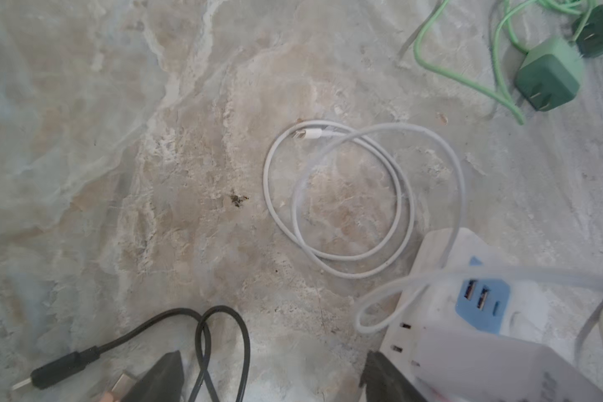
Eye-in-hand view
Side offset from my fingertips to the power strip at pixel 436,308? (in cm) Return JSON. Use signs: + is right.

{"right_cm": 8.9}

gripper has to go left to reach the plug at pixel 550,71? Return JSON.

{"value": false}

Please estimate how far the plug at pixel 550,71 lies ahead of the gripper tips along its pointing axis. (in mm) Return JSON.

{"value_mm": 193}

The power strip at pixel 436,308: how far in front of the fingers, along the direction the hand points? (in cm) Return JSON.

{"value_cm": 4.9}

